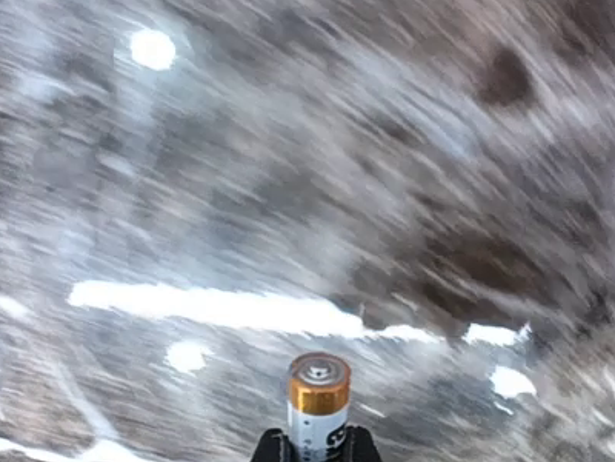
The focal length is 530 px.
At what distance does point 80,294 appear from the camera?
15.8 cm

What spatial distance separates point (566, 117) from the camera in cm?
11.1

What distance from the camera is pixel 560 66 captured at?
108mm

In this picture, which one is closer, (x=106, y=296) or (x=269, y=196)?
(x=269, y=196)

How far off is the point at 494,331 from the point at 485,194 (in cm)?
3.6

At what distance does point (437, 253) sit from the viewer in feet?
0.42

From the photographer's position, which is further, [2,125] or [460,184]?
[2,125]

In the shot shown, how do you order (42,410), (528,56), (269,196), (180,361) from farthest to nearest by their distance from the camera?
(42,410), (180,361), (269,196), (528,56)

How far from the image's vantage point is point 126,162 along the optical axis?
0.14m

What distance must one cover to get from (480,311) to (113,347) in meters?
0.11

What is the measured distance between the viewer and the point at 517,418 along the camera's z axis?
0.13 m

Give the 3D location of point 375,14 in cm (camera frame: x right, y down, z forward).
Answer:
(1.6, -5.0, 11.5)

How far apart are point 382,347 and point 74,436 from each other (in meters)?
0.13

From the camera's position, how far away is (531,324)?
4.97 inches

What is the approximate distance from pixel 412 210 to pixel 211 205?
5.2 centimetres

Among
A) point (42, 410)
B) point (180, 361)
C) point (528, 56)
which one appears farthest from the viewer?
point (42, 410)

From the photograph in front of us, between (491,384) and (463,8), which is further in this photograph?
(491,384)

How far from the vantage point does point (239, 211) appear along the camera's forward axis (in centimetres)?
13.7

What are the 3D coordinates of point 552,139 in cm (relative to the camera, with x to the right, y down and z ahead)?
(5.7, -2.1, 11.3)

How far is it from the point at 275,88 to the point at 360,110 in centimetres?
2.1

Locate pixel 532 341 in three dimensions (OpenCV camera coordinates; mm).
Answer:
(58, 29, 127)

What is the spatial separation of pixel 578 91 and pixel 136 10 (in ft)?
0.38

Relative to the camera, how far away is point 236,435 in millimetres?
158
